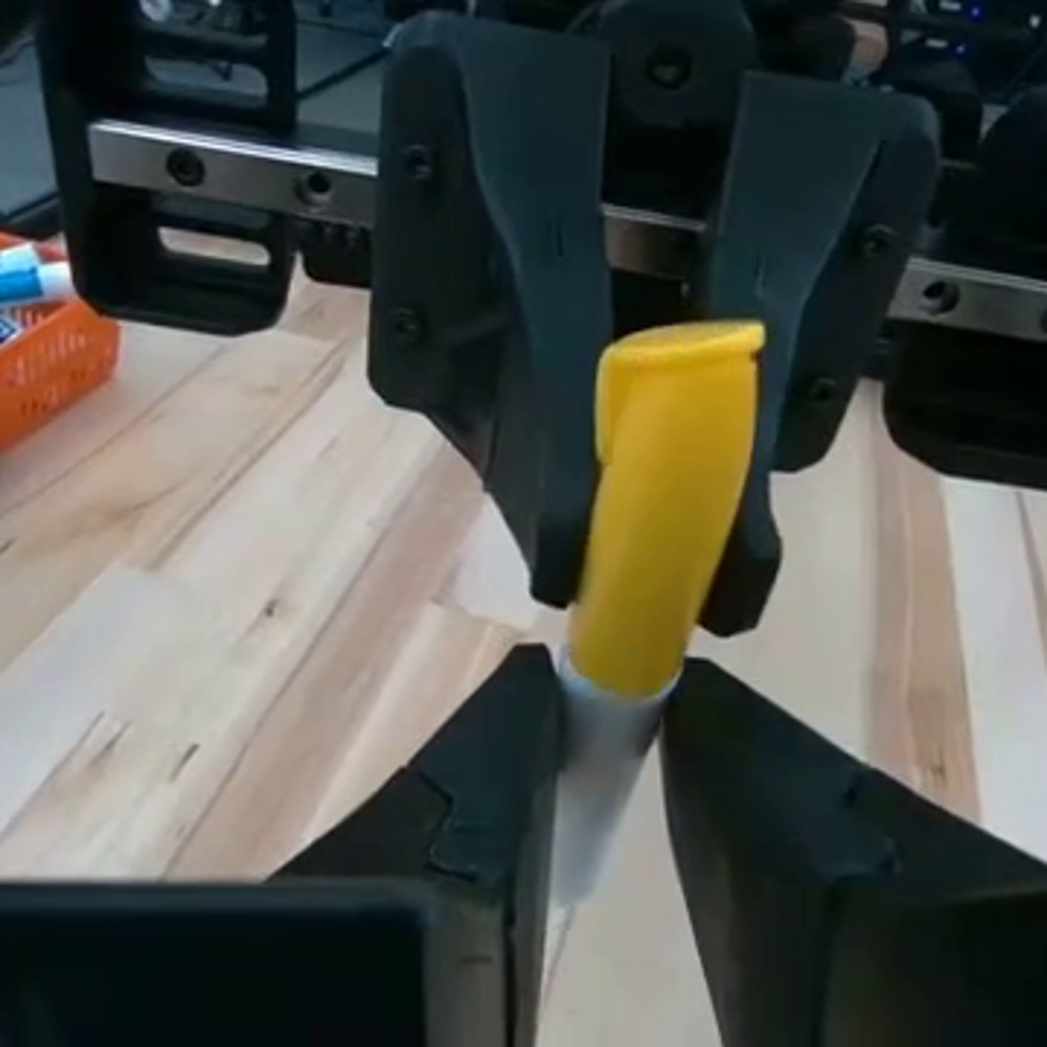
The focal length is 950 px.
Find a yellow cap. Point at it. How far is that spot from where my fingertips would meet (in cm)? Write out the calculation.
Where the fingertips would meet: pixel (614, 696), depth ≈ 11.0 cm
Yellow cap: pixel (679, 376), depth ≈ 7.6 cm
Ahead = object depth − fingertip depth = 7.6 − 11.0 = -3.4 cm
Right of the fingertips ≈ 0.2 cm
Down from the fingertips ≈ -3.2 cm
Total distance = √(ahead² + right² + down²) = √((-3.4)² + 0.2² + (-3.2)²) = 4.7 cm
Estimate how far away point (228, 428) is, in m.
0.48
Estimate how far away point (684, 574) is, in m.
0.08
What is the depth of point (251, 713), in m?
0.34
